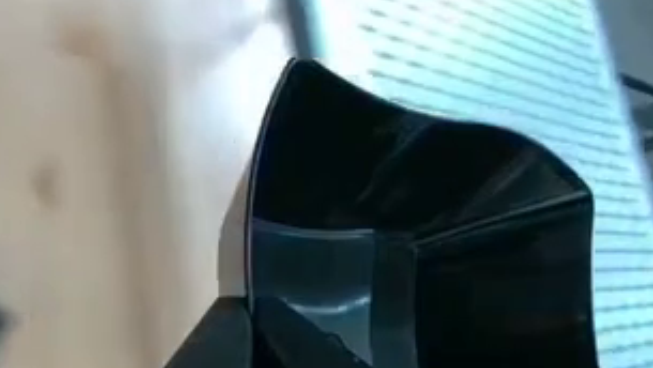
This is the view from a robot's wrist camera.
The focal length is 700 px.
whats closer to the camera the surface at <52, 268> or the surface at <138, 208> surface at <52, 268>
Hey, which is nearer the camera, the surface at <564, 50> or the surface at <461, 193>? surface at <461, 193>
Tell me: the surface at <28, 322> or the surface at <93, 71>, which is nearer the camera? surface at <28, 322>
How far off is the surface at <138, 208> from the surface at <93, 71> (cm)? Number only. 7.2
